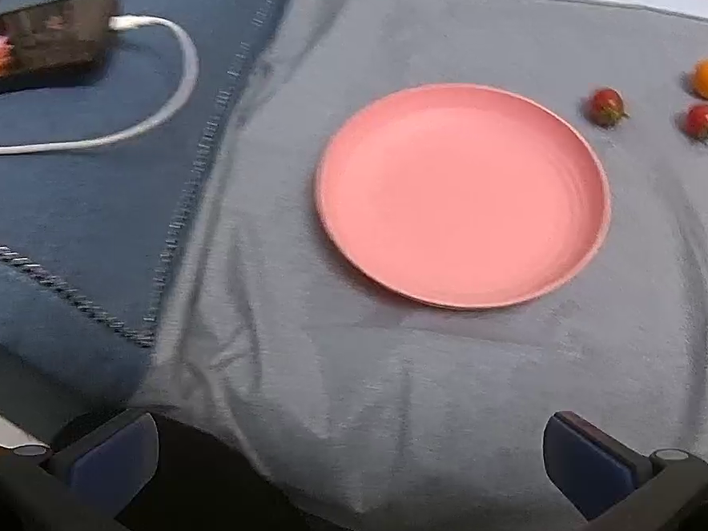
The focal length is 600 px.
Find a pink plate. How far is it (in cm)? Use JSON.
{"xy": [456, 194], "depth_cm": 41.1}
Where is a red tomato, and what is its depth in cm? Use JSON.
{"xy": [701, 121], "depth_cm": 41.8}
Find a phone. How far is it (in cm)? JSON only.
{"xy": [42, 45], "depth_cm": 29.4}
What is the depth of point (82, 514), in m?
0.074
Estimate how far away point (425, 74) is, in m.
0.491
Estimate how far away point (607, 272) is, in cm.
37.1
